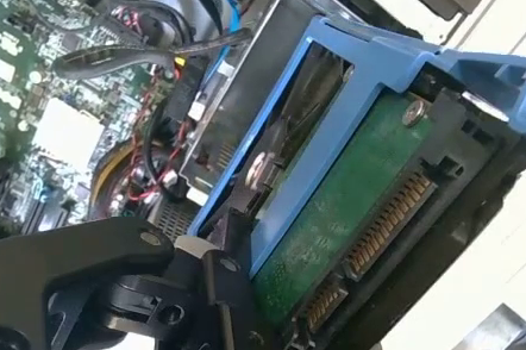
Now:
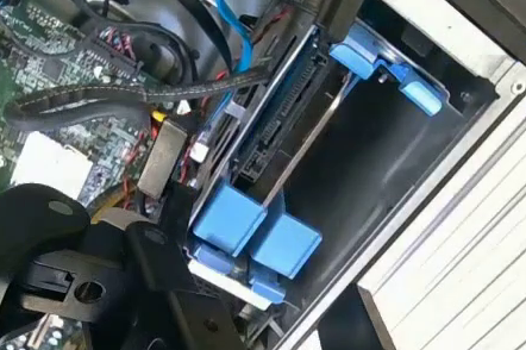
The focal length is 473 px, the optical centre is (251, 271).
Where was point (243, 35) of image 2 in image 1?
[232, 5]
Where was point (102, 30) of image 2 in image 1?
[114, 8]
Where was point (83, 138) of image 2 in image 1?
[96, 105]
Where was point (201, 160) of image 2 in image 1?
[199, 118]
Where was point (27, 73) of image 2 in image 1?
[49, 46]
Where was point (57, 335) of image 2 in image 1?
hidden
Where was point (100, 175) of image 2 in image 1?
[110, 138]
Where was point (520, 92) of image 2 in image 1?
[443, 41]
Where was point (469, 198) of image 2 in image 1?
hidden
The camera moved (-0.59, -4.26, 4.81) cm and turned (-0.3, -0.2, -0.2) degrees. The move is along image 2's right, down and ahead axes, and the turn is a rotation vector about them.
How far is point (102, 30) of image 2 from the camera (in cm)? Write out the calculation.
Same point in image 1: (114, 8)
Lens distortion: small
Without the rotation = (114, 8) rotated by (0.3, 0.2, 0.2) degrees = (116, 5)
Parallax in y = 5 - 30 = -25 px
Pixels from centre = 5 - 271 = -266 px
Depth = (focal length × move down - pixels from centre × move ahead) / parallax = (473 × (-4.26) - (-266) × 4.81) / (-25) = (-2014.98 - (-1279.46)) / (-25) = -735.52 / (-25) = 29.4 cm
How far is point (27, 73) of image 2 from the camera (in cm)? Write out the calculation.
Same point in image 1: (49, 46)
Lens distortion: small
Without the rotation = (49, 46) rotated by (0.3, 0.2, 0.2) degrees = (51, 43)
Parallax in y = 43 - 73 = -30 px
Pixels from centre = 43 - 271 = -228 px
Depth = (focal length × move down - pixels from centre × move ahead) / parallax = (473 × (-4.26) - (-228) × 4.81) / (-30) = (-2014.98 - (-1096.68)) / (-30) = -918.3 / (-30) = 30.6 cm
